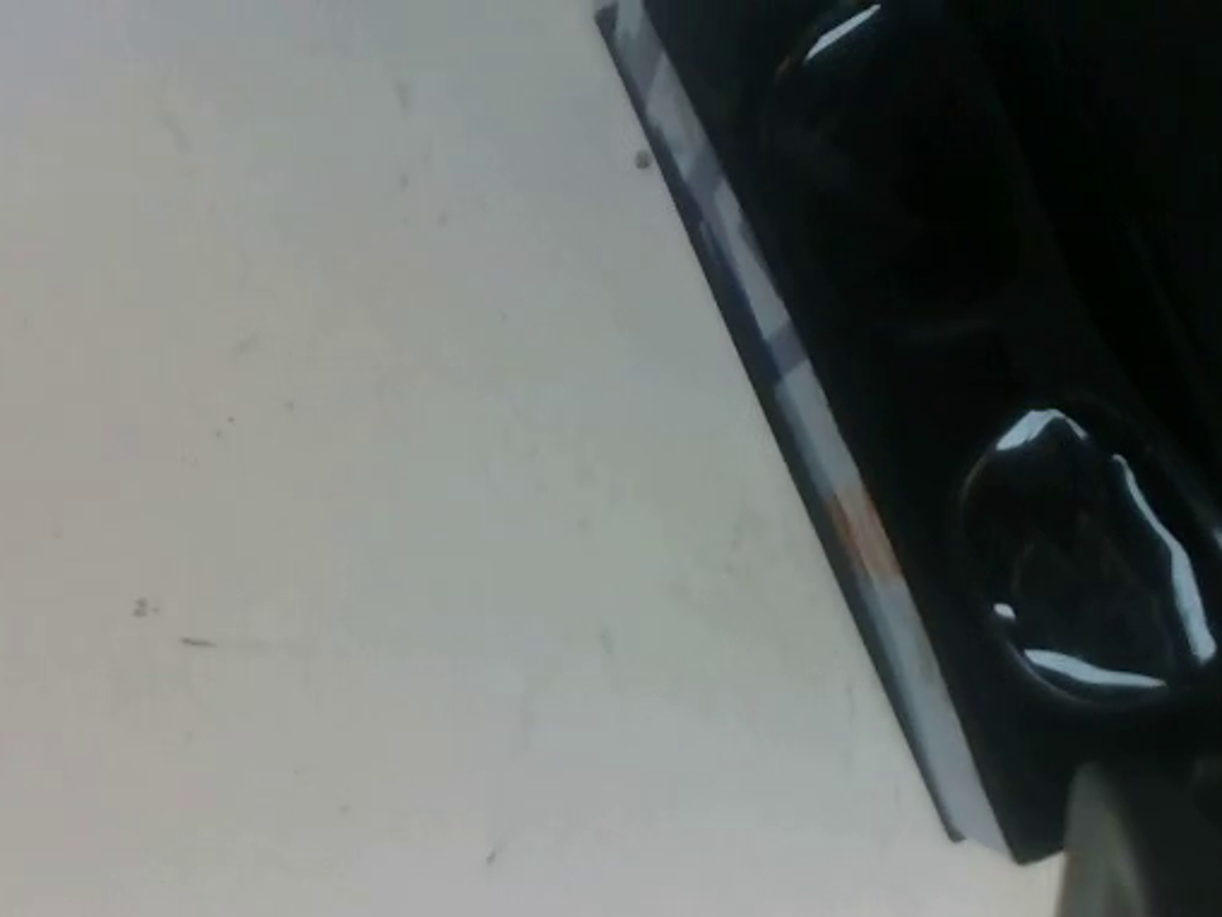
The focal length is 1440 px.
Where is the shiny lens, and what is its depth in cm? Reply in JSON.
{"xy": [1110, 566], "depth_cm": 24.5}
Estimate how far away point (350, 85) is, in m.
0.272
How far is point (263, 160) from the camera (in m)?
0.271
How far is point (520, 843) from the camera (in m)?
0.273
